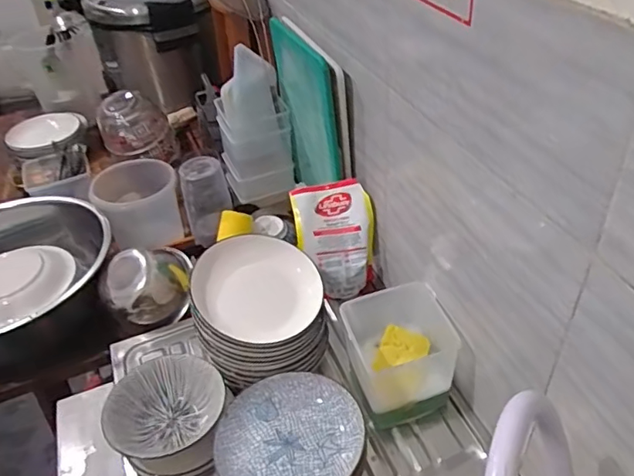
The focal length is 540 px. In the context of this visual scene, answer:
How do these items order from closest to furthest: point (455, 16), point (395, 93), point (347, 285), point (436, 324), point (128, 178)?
point (455, 16)
point (395, 93)
point (436, 324)
point (347, 285)
point (128, 178)

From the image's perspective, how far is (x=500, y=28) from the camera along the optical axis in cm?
49.9

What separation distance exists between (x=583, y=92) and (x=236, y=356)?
22.06 inches

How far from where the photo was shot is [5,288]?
98.8 cm

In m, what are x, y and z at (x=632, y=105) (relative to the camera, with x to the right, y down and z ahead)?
(0.227, -0.095, 0.380)

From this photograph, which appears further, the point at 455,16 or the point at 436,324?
the point at 436,324

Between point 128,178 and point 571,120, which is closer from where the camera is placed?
point 571,120

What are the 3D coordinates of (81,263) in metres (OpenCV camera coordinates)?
(-0.476, 0.051, 1.112)

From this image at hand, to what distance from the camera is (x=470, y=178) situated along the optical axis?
2.091 ft

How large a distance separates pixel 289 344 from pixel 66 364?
1.481 ft

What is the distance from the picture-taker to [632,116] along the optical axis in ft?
1.26

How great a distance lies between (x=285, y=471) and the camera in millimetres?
703

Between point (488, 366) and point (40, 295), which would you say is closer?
point (488, 366)

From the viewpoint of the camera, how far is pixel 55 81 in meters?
1.50

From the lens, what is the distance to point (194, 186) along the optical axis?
3.365ft

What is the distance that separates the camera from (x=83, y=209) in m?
1.19

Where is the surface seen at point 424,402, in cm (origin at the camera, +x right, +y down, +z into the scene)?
(15.5, 23.8, 77.3)

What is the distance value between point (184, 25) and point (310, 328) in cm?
96.9

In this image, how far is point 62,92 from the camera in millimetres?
1522

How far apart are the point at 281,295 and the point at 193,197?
33.6 cm

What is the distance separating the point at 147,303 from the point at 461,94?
65.5cm

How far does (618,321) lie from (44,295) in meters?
0.94

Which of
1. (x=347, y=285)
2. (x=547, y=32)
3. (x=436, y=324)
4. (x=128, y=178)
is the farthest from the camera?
(x=128, y=178)
